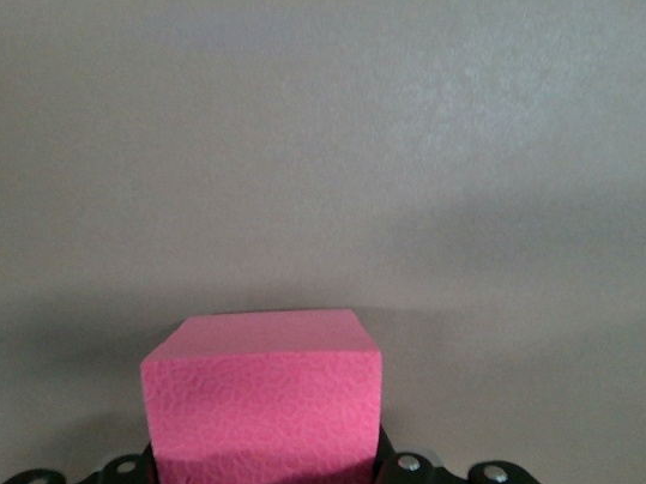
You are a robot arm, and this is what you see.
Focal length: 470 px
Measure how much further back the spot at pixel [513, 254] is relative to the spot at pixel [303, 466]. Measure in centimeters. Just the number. 6.5
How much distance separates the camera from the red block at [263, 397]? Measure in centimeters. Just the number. 11.3
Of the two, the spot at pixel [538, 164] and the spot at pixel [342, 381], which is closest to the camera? spot at pixel [342, 381]
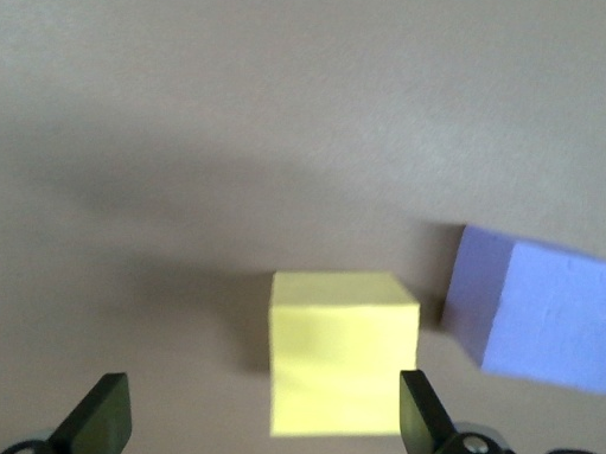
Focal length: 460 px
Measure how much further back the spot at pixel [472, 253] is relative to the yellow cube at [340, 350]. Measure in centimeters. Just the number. 3.5
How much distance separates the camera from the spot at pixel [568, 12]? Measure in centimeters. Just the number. 23.7
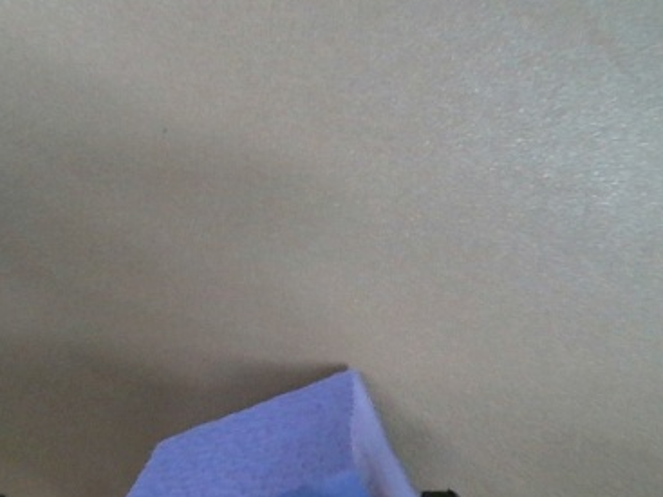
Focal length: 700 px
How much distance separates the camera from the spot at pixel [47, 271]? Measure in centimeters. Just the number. 18.2
